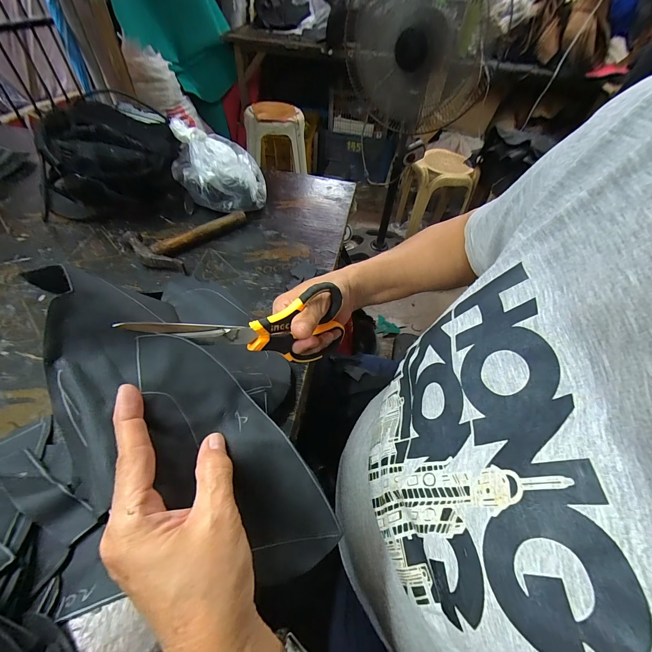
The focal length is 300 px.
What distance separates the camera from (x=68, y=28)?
1616 millimetres

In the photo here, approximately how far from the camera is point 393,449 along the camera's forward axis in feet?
0.835

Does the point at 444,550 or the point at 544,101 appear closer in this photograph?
the point at 444,550

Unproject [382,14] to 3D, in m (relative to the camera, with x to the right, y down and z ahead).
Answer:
(0.220, -1.210, 1.177)

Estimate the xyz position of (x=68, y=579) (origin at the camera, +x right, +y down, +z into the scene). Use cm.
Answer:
(-18.8, 18.4, 22.1)

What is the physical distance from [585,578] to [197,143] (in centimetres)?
67.7

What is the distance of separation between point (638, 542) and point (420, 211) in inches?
64.95

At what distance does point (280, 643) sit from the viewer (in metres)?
0.169

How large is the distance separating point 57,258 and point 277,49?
176.0 centimetres

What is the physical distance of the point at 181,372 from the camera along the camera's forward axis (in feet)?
0.742

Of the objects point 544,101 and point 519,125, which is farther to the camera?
point 519,125

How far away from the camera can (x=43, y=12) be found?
157.4 centimetres

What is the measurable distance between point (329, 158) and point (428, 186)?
2.811 feet

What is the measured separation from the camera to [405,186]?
1636mm

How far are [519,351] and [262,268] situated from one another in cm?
38.6

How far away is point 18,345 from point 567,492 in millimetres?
538

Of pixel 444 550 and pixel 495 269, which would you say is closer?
pixel 444 550

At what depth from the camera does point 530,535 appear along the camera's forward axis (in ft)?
0.463

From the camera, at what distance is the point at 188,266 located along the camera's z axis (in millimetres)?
474

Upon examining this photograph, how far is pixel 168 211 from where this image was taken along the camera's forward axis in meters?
0.555

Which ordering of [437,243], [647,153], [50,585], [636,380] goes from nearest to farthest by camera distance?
[636,380], [647,153], [50,585], [437,243]

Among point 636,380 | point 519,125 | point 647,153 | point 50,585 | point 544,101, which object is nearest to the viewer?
point 636,380

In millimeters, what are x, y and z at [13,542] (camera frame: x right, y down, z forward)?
(-222, 153, 215)
